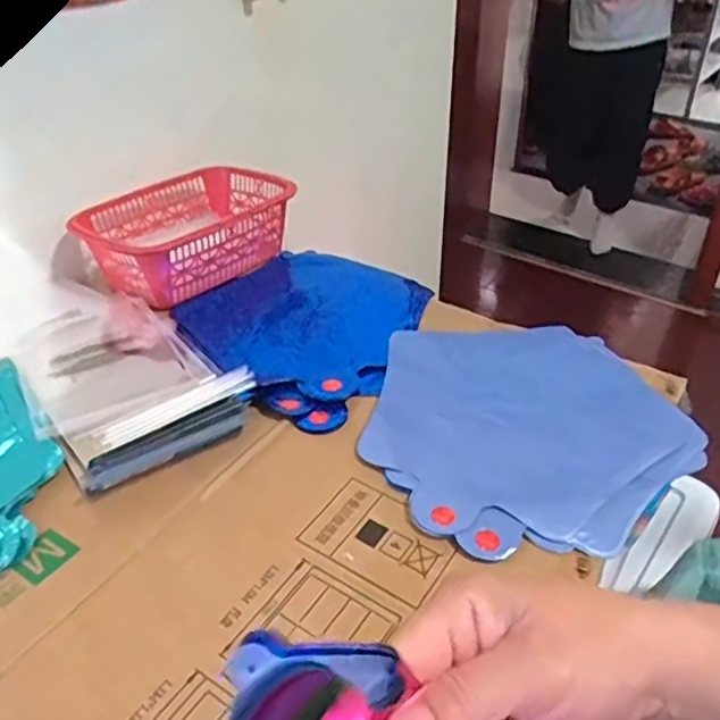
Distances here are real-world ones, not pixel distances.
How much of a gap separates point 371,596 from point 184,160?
1334 millimetres

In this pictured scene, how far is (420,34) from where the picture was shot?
1.222 metres

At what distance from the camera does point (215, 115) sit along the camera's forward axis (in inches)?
58.15

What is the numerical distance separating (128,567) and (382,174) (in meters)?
1.128

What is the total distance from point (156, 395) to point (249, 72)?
3.468ft

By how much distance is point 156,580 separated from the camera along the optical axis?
41.7 centimetres

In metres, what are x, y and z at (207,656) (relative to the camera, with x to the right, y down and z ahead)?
(-0.084, 0.164, 0.383)

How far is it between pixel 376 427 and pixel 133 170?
4.191 feet

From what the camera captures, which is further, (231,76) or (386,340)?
(231,76)

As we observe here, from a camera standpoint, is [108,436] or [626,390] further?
[626,390]

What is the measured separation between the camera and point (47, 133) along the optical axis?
1.554 metres

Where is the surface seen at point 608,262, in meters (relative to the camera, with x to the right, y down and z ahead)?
(0.844, -0.330, 2.360)

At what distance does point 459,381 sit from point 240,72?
108.6cm

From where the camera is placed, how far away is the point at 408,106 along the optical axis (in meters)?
1.312

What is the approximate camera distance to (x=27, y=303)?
2.218ft

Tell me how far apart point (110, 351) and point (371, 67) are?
921mm

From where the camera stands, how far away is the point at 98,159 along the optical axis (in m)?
1.567

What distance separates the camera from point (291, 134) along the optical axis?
144.4 cm

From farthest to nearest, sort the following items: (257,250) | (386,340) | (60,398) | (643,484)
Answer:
(257,250) → (386,340) → (60,398) → (643,484)

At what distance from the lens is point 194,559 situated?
0.428 meters

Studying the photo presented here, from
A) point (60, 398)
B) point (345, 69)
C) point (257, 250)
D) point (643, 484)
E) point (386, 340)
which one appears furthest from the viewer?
point (345, 69)

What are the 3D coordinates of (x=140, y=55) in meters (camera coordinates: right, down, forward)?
(-0.455, -0.632, 1.437)

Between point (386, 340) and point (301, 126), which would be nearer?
point (386, 340)
